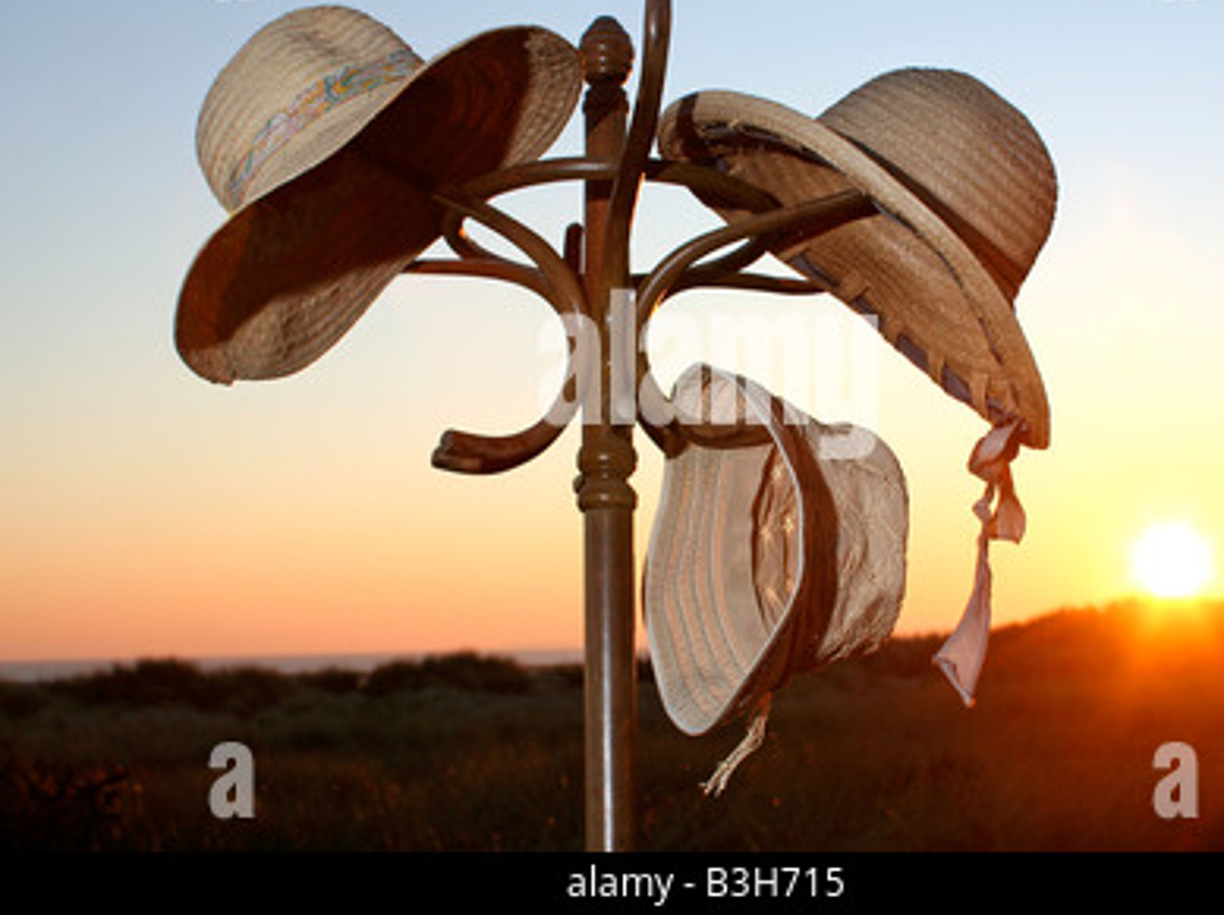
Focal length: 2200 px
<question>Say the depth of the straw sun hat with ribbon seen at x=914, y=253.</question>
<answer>1.95 m</answer>
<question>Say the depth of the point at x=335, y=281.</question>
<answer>1.92 m</answer>
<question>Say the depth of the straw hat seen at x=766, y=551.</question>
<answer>1.99 m</answer>
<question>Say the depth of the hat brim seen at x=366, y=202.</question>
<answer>1.89 m</answer>
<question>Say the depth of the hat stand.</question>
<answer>1.79 m</answer>
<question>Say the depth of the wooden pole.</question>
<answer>1.78 m</answer>
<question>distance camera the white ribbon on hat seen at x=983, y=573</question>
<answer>1.82 m</answer>
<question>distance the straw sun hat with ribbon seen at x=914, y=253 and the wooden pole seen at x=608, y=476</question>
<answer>0.37 m</answer>
